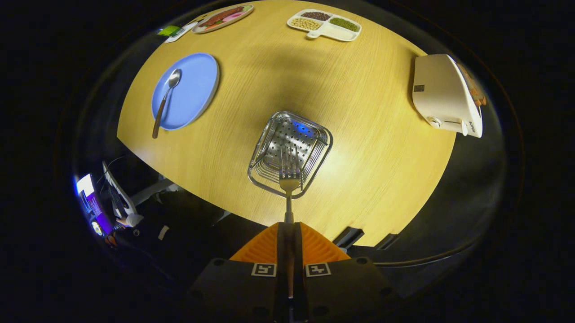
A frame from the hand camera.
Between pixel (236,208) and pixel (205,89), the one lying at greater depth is pixel (236,208).
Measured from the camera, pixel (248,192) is 27.8 cm away.
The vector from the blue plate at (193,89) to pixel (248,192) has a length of 28.5 cm.
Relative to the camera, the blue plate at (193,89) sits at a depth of 22.0 cm.
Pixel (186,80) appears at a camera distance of 21.1 cm.
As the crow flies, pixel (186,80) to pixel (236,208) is 36.2 cm.
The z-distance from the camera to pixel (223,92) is 22.7 cm.
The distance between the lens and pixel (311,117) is 23.2 cm.
